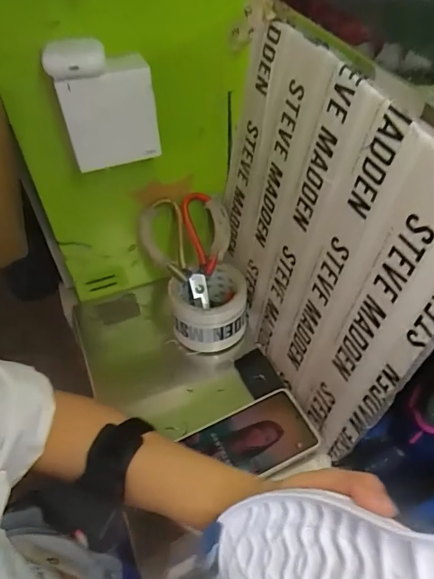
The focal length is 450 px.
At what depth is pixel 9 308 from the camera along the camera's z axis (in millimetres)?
699

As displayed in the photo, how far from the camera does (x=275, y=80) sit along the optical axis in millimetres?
453

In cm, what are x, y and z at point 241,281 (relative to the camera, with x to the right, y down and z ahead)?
(3.2, -1.0, 58.3)

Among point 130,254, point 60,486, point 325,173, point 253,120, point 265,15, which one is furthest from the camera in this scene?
point 130,254

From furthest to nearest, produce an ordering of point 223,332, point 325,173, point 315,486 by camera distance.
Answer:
point 223,332, point 325,173, point 315,486

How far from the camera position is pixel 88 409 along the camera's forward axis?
372 millimetres

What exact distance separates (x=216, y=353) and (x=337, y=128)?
0.308 m

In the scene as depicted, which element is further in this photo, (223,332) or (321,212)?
(223,332)

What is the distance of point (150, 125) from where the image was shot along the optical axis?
1.473 ft

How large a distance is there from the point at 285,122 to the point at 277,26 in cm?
8.5

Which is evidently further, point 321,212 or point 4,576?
point 321,212

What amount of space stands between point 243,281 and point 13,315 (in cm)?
37.9

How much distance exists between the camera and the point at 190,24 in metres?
0.479

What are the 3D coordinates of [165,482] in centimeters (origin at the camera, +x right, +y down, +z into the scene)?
(-3.9, 14.9, 33.5)

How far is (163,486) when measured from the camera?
1.093 ft

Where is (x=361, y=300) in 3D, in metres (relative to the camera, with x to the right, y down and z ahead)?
(0.122, 0.010, 0.378)

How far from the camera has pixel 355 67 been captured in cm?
35.6

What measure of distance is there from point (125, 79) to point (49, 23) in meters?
0.077

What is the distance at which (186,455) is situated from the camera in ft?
1.149

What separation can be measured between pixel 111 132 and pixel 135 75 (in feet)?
0.185

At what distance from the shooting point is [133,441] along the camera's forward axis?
356mm

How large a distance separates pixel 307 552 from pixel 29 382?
0.240 metres

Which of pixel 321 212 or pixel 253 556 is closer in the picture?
pixel 253 556
